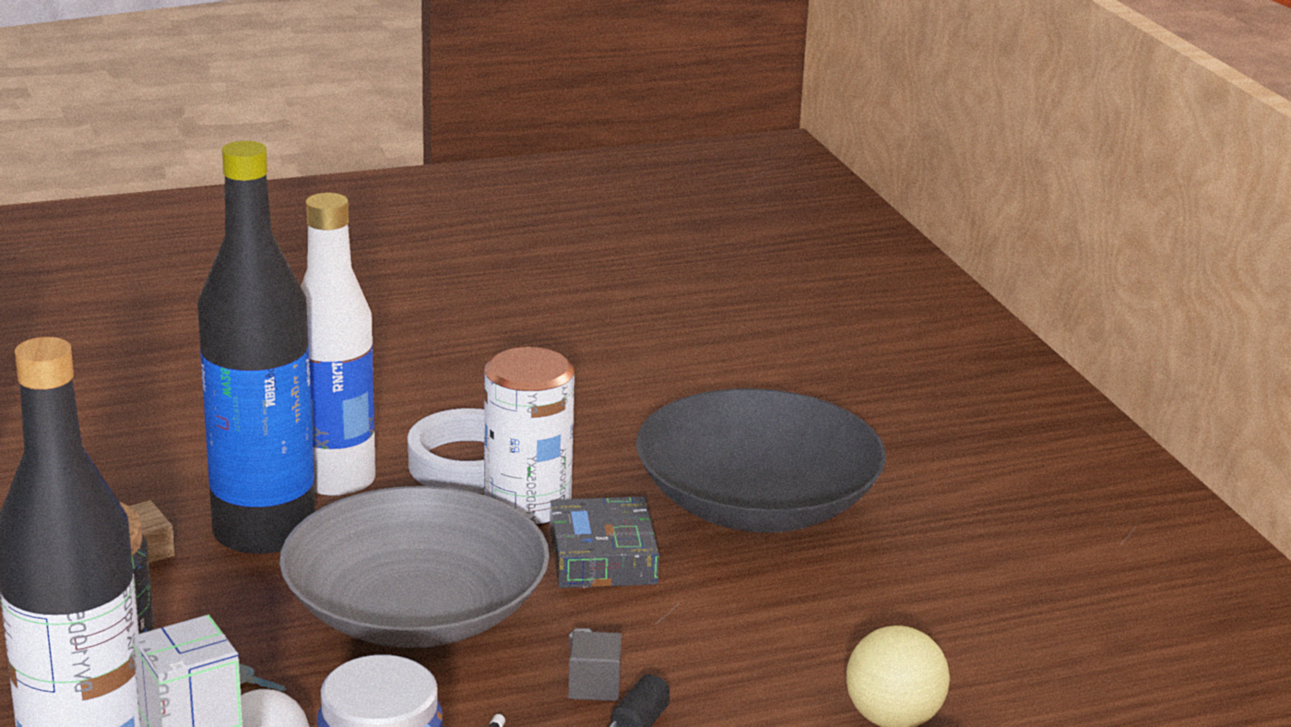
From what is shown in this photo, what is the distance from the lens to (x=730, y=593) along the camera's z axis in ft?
5.066

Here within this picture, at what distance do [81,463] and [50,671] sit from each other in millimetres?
127

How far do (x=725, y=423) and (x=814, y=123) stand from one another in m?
0.718

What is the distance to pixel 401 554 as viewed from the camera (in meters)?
1.558

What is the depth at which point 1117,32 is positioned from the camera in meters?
1.750

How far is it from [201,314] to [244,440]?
0.096 meters

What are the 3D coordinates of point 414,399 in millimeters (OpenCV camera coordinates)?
(-192, 30, 1788)

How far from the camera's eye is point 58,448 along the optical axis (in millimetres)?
1204

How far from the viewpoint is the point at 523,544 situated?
1.534m

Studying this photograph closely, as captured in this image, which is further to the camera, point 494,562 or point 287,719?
point 494,562

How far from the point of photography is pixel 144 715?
3.745 ft

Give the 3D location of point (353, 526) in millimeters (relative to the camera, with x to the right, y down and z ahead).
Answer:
(-211, 118, 1555)

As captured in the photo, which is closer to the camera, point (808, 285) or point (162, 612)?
point (162, 612)

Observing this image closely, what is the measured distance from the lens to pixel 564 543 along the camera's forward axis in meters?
1.546

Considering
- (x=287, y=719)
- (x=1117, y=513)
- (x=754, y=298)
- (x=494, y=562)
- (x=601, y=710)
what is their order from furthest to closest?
(x=754, y=298) → (x=1117, y=513) → (x=494, y=562) → (x=601, y=710) → (x=287, y=719)

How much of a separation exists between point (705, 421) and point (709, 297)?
293 millimetres

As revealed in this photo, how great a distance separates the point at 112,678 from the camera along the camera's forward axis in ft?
4.137
